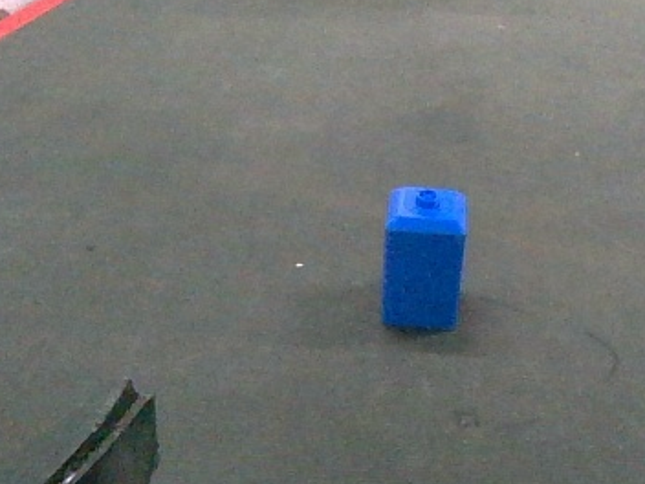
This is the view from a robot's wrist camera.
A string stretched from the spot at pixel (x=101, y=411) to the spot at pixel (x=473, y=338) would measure 34.6cm.
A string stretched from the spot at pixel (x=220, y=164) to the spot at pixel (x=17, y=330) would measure 23.8cm.
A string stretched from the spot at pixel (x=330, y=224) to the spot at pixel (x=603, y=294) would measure 20.0cm.
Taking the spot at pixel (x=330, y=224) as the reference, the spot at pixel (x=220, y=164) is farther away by 9.1cm.
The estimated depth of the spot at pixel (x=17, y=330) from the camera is 45.6cm.
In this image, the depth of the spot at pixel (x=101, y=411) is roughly 11.3cm.
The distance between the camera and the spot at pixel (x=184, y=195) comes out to 59.6cm.
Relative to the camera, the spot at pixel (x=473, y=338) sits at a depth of 43.5cm.
